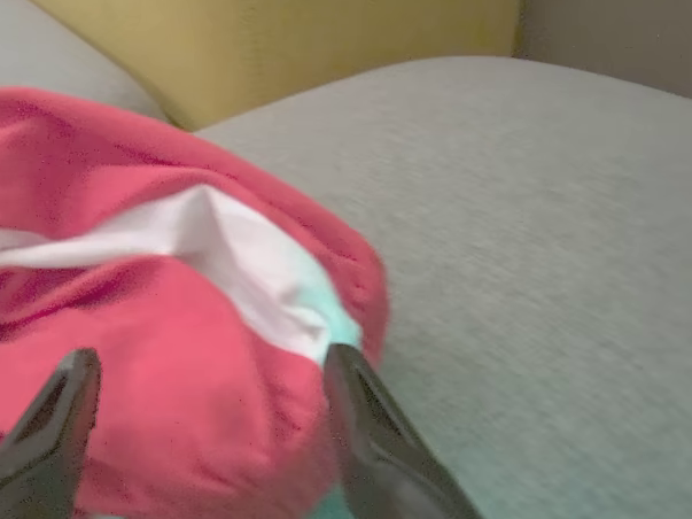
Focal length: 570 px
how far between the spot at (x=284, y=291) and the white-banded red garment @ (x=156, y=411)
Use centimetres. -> Approximately 4 cm.
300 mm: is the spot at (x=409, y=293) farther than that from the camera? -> No.
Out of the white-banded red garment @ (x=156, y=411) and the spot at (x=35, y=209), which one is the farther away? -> The spot at (x=35, y=209).
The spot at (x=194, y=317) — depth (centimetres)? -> Approximately 12 cm.
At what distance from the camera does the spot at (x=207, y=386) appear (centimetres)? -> Approximately 11 cm.
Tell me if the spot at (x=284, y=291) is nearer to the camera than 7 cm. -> No.
